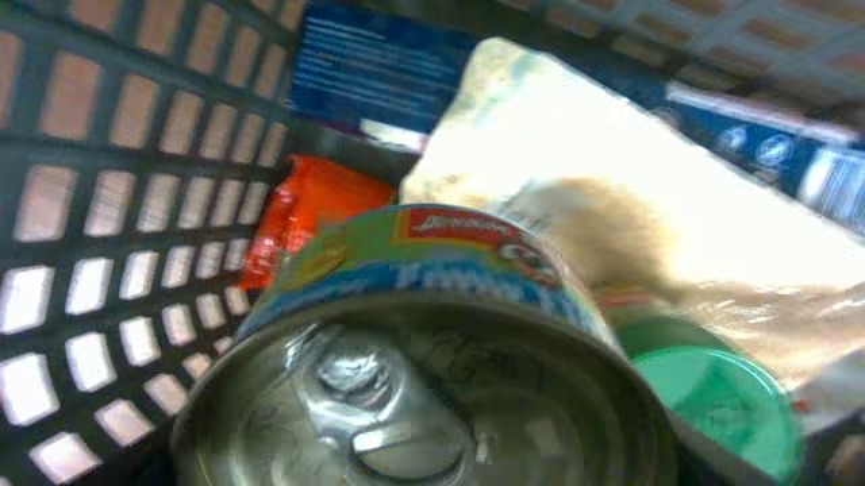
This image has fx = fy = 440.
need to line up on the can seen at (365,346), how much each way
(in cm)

1.1 left, 2.3 up

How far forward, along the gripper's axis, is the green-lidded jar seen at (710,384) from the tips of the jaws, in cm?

4.2

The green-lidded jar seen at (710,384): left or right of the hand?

right

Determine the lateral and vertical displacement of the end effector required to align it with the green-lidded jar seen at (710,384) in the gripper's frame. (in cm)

9.5 right, 3.4 down

